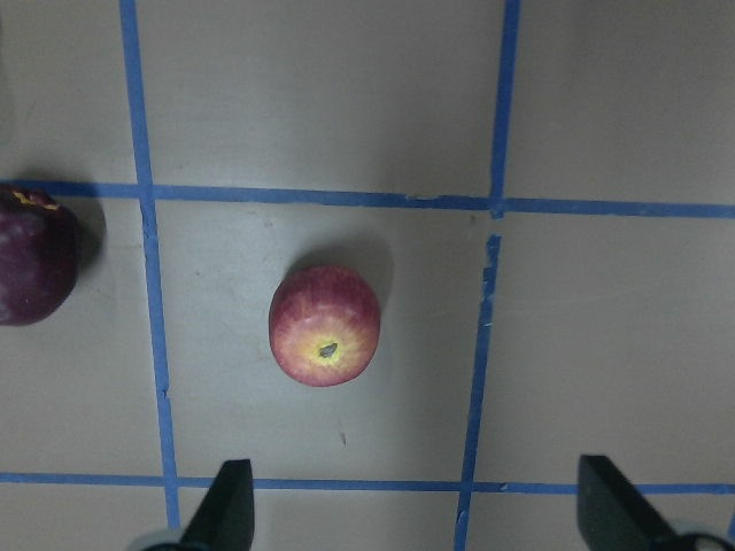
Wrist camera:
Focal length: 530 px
### If the dark maroon apple located at x=39, y=240 and the red apple located at x=325, y=309 traded places, would the red apple located at x=325, y=309 then be on the right or left of the dark maroon apple located at x=39, y=240 in the photo?
left

### To correct an aim that landed on the red apple located at x=325, y=309 when the dark maroon apple located at x=39, y=240 was the target, which way in the image should it move, right or left?
left

